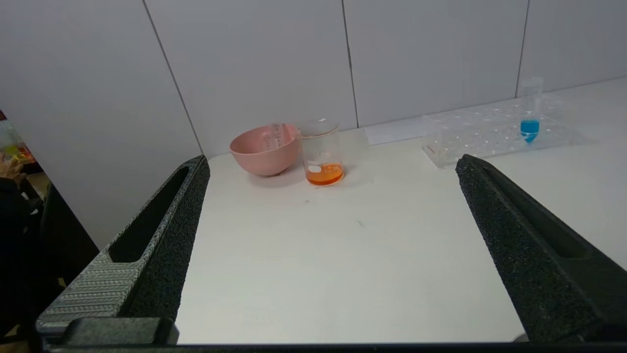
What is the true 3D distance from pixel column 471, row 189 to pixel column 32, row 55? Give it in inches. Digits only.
36.0
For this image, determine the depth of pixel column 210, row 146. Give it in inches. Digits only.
31.9
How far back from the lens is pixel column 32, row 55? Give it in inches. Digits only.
26.9
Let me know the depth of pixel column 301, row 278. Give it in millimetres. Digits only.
410
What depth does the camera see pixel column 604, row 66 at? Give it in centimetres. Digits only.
73.6
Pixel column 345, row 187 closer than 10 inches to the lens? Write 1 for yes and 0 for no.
0
